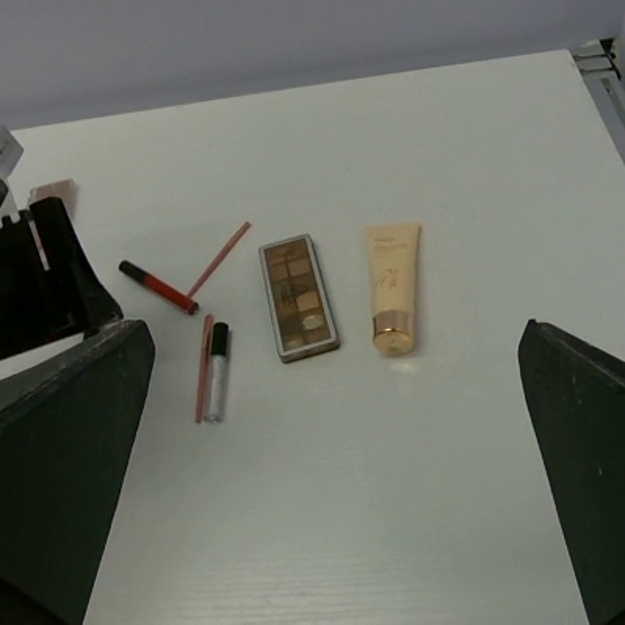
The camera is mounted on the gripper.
Query: The beige tube is not as close as the palette to which side edge of the photo, left or right?
Result: left
Query: Which side of the beige tube needs a block so the palette can't slide sideways into it, right or left, from the camera's view?
Result: left
